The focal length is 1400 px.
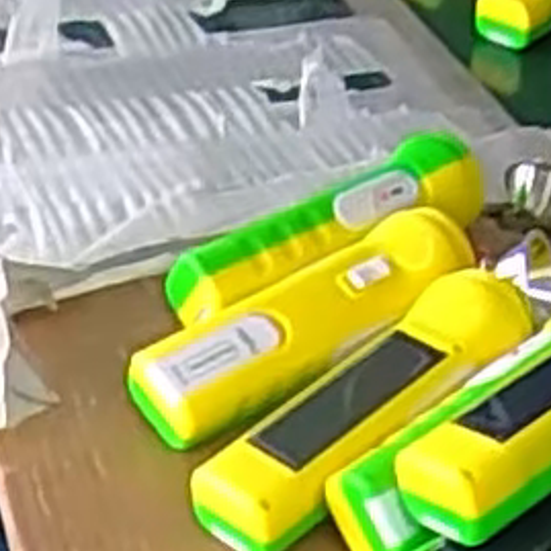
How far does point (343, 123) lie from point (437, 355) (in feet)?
0.722

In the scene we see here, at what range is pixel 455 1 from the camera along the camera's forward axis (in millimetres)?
871

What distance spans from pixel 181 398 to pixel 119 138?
0.223 metres

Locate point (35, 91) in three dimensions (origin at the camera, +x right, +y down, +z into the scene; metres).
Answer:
(-0.125, -0.096, 0.757)

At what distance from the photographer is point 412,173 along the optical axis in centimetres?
61.8

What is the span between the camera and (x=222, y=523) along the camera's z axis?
0.507m

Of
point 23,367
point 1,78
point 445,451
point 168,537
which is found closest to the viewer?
point 445,451

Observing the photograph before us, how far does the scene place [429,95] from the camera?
742 millimetres

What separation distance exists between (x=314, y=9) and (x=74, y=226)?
8.68 inches

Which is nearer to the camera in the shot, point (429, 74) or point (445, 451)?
point (445, 451)

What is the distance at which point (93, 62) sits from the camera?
77.9cm

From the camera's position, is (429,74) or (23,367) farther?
(429,74)

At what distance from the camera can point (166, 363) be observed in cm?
54.3

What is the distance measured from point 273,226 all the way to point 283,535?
0.155m

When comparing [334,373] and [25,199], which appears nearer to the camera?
[334,373]

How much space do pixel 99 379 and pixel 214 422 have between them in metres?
0.067

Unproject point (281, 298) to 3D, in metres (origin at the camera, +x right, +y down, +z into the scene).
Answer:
(0.003, 0.009, 0.570)

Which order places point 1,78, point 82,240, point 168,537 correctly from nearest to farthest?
point 168,537 < point 82,240 < point 1,78

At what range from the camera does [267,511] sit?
1.586ft

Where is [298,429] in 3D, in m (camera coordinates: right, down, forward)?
(0.008, 0.058, 0.527)

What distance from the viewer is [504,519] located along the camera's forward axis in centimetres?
45.6

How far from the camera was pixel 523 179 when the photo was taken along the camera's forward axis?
640 mm

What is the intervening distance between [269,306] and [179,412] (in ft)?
0.202
